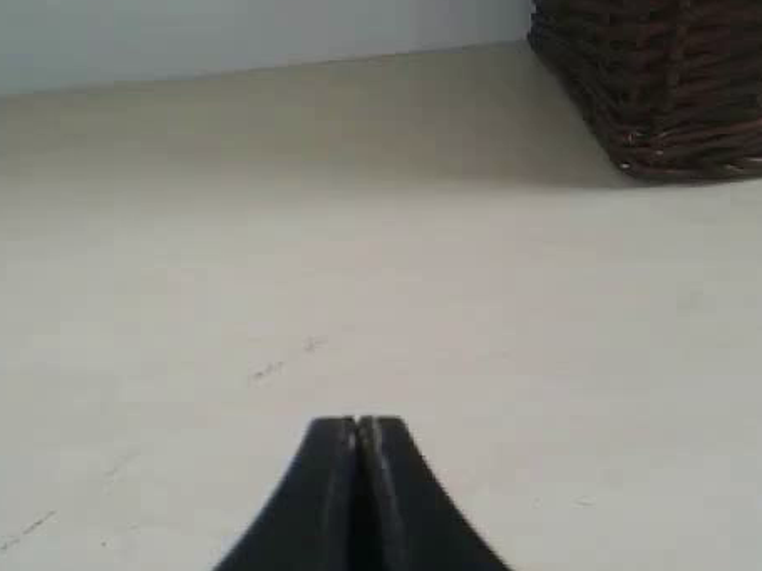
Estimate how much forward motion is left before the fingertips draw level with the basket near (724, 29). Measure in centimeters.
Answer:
32.2 cm forward.
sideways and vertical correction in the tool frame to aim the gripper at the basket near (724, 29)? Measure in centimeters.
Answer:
You'd move 18.1 cm to the right and 3.3 cm up.
